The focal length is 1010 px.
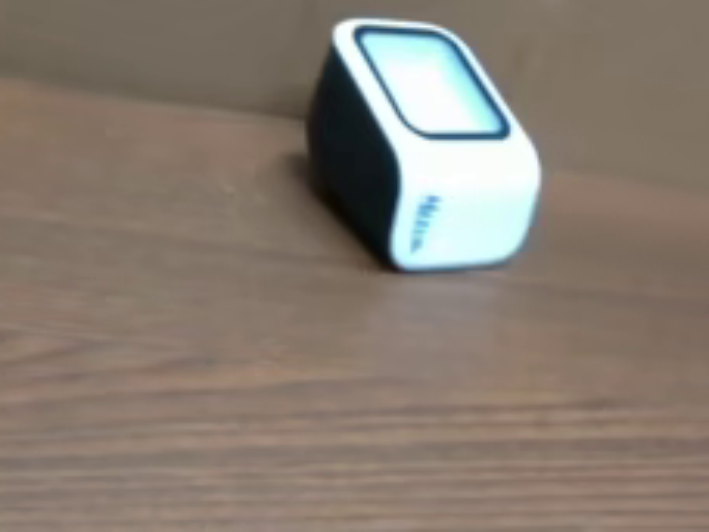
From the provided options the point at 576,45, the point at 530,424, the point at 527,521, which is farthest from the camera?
the point at 576,45

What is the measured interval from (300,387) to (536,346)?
13.4cm

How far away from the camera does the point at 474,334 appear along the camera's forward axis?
48.6 cm

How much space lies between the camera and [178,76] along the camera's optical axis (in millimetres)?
618

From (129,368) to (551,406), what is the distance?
0.607ft

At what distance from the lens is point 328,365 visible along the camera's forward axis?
429mm

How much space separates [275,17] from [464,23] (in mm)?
120

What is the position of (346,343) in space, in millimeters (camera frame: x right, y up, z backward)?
(-5, -34, -447)

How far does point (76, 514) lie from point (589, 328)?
291 mm

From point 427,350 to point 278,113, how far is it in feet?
0.79

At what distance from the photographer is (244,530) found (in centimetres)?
33.7

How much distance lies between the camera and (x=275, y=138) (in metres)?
0.61

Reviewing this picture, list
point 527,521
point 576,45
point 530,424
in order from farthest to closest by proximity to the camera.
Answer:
point 576,45 > point 530,424 > point 527,521

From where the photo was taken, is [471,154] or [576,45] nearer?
[471,154]

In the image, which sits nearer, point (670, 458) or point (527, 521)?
point (527, 521)

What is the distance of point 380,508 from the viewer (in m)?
0.36

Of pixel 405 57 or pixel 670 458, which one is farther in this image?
pixel 405 57

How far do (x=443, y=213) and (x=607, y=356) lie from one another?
0.10 metres

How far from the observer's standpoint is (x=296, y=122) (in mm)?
640

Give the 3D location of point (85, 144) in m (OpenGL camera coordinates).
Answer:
(-0.147, 0.066, -0.535)

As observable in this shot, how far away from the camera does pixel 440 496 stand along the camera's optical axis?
1.252 feet

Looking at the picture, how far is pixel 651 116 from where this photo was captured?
709mm

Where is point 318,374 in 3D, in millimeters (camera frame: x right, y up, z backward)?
(-16, -45, -423)
